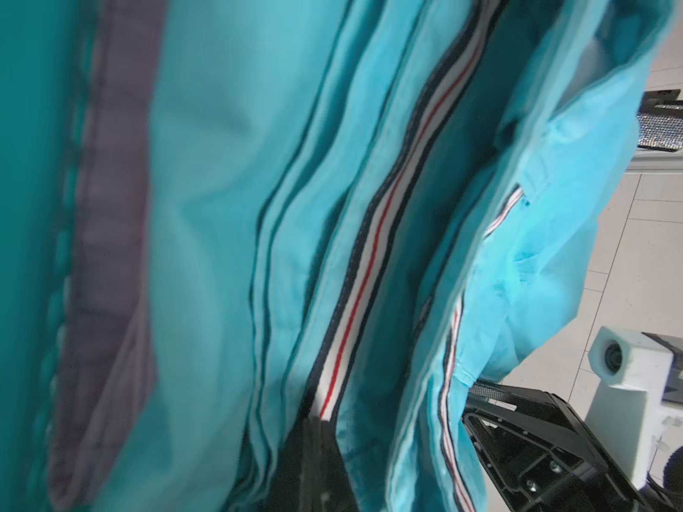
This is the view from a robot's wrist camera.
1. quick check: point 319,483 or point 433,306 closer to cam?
Point 319,483.
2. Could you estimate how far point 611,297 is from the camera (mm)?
648 mm.
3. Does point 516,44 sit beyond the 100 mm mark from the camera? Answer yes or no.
No.
